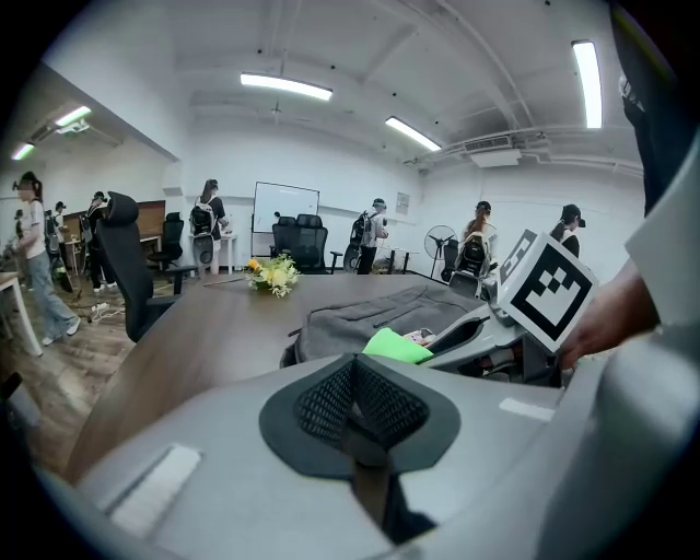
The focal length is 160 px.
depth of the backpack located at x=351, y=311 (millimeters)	347
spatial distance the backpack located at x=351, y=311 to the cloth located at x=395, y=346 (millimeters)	169
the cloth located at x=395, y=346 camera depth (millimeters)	186
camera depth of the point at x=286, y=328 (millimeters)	339
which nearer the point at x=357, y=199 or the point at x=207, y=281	point at x=207, y=281
